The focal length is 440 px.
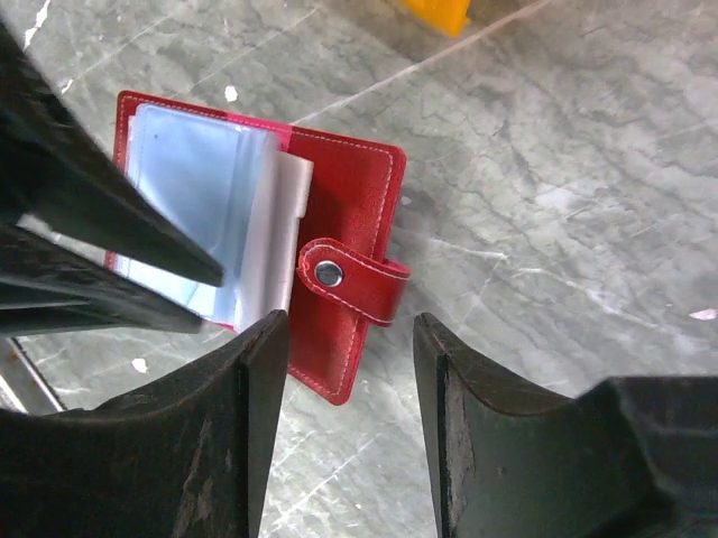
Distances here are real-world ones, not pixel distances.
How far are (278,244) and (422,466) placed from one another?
4.83 inches

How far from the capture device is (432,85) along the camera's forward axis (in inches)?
6.91

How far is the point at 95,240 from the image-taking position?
0.164 meters

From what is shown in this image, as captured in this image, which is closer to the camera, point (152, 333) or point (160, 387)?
point (160, 387)

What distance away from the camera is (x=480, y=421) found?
6.4 cm

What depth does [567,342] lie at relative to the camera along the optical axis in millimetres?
174

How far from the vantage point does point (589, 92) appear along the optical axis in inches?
6.23

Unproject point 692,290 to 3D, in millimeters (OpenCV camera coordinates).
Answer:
(117, 9, 157)

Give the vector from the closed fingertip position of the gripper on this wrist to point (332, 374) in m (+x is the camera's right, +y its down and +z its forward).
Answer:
(-0.010, 0.025, 0.020)

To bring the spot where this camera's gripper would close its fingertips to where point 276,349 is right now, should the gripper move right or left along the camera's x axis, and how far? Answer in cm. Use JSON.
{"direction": "left", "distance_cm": 2.4}

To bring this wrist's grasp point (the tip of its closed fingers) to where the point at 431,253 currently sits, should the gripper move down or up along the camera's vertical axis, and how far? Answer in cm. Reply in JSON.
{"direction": "up", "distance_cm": 2.2}

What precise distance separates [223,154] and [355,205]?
0.234 feet

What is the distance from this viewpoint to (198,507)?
0.070 meters

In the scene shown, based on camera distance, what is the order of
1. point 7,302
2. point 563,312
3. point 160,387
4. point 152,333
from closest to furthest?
point 160,387 < point 7,302 < point 563,312 < point 152,333

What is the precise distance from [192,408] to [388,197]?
0.097m

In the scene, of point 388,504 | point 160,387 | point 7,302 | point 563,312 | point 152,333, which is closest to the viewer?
point 160,387

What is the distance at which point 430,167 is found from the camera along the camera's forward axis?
18.1 cm

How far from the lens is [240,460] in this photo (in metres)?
0.092

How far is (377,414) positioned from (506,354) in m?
0.067

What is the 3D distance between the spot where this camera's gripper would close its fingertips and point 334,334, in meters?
0.022

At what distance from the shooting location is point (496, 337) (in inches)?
7.21

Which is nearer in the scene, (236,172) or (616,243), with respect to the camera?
(616,243)

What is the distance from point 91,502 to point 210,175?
16.2 cm

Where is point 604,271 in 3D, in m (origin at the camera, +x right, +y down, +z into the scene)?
(0.090, 0.002, 0.166)

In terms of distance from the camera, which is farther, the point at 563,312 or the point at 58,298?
the point at 563,312

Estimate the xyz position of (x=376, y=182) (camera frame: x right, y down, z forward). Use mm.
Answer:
(3, -29, 150)

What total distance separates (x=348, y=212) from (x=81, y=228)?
0.319 ft
